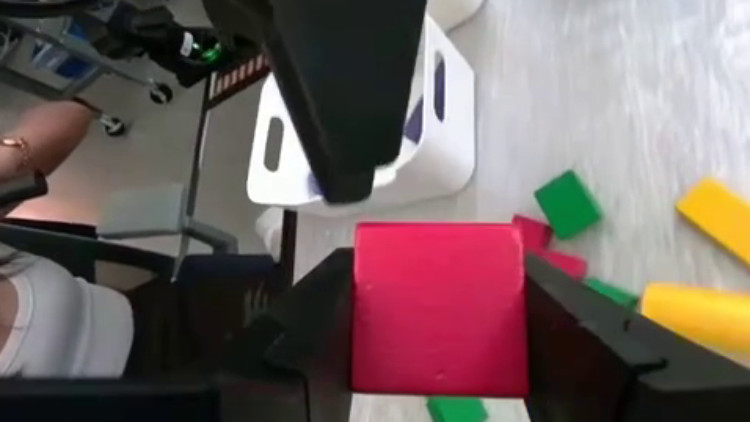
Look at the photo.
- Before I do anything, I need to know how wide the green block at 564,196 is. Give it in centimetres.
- 3.0 centimetres.
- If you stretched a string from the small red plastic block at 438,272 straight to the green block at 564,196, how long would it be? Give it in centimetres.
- 26.6 centimetres.
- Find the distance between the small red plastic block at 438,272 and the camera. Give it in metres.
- 0.091 metres.
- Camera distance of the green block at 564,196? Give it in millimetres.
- 331 millimetres.
